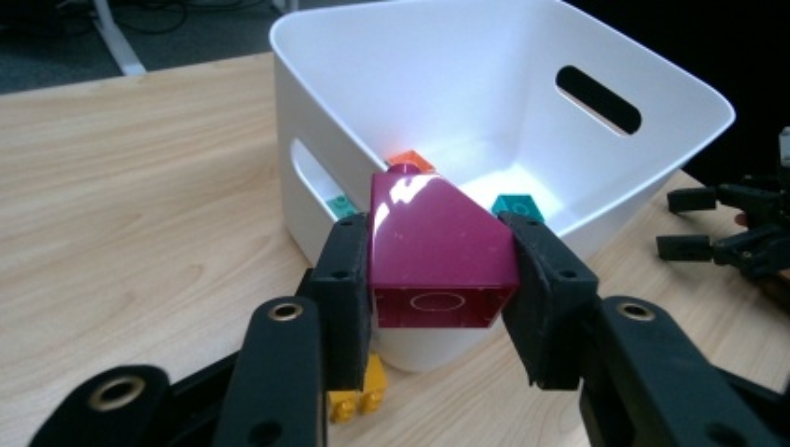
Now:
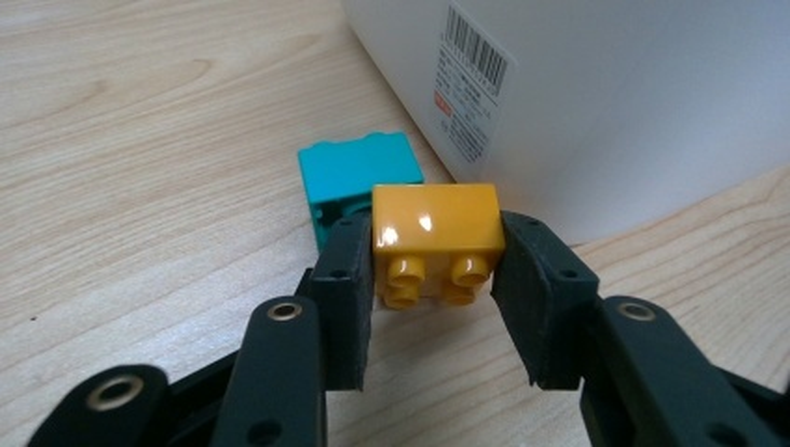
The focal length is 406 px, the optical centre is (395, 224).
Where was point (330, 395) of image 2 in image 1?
out of view
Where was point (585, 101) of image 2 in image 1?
[416, 333]
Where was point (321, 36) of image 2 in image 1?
[271, 236]
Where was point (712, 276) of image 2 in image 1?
[500, 370]
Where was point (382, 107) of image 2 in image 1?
hidden
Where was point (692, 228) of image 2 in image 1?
[490, 343]
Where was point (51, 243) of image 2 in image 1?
hidden
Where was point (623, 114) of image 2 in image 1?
[430, 337]
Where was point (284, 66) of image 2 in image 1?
[250, 263]
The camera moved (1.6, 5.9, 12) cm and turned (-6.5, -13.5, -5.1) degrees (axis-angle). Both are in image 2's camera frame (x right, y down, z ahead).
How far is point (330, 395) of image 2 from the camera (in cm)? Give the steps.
Same point in image 1: out of view, so can't triangulate
Estimated depth ≈ 10.8 cm
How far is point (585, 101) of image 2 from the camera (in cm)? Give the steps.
Same point in image 1: (416, 333)
Lens distortion: small
Corrected for the turn = (416, 333) rotated by (6.5, 13.5, 5.1) degrees = (505, 294)
Parallax in y = 294 - 101 = 193 px
Pixels from centre = 294 - 224 = 70 px
Depth = (focal length × move down - pixels from centre × move ahead) / parallax = (406 × 5.9 - 70 × 12) / 193 = (2395.4 - 840) / 193 = 1555.4 / 193 = 8.1 cm
